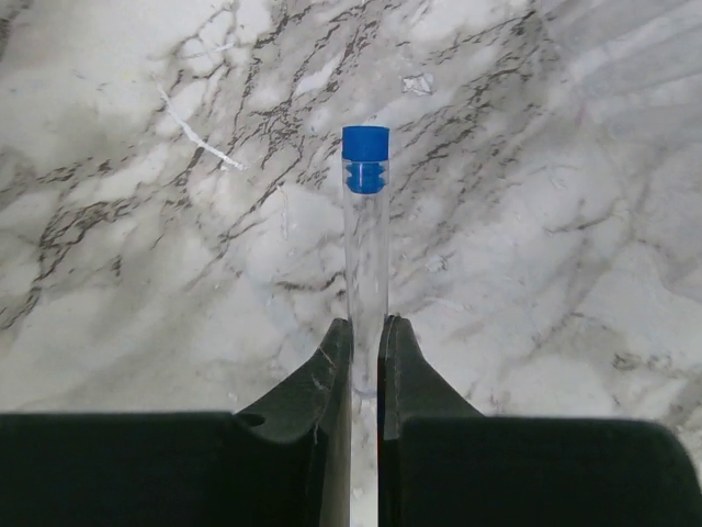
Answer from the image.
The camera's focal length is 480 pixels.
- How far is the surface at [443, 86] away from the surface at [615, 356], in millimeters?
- About 140 mm apart.
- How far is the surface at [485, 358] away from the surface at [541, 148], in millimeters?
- About 90 mm apart.
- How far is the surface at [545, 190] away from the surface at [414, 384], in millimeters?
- About 127 mm apart.
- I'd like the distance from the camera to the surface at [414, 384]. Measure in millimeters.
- Estimated at 91 mm.
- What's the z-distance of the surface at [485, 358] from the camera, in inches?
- 7.9 in.
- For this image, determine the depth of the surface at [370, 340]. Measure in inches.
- It's about 5.3 in away.
